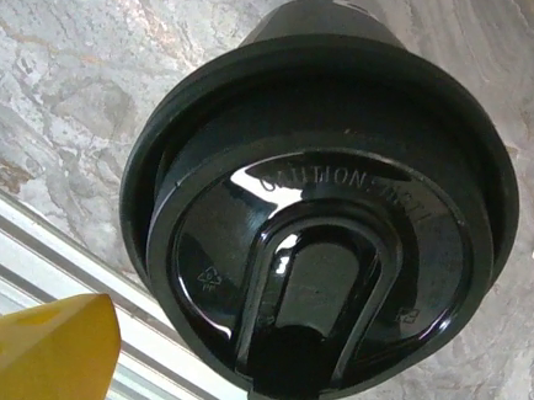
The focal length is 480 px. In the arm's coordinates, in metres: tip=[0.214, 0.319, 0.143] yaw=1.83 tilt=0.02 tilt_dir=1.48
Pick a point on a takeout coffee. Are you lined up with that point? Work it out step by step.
Takeout coffee: pixel (321, 255)
Going straight down, the gripper lands at: (333, 294)
Offset right in the picture ≈ -0.002 m
Offset up in the picture ≈ 0.010 m
Picture right, in the arm's axes = (cos(yaw), sin(yaw)) = (cos(1.83), sin(1.83)) = (-0.256, 0.967)
Picture up, in the arm's axes = (-sin(yaw), cos(yaw)) = (-0.967, -0.256)
Move = offset right × picture right + offset up × picture up = -0.002 × (-0.256, 0.967) + 0.010 × (-0.967, -0.256) = (-0.009, -0.004) m
Target = tip + move = (0.214, 0.319) + (-0.009, -0.004) = (0.205, 0.315) m
Distance to move = √((-0.009)² + (-0.004)²) = 0.010 m
Lined up (within 0.02 m)? 0.010 < 0.02, so yes
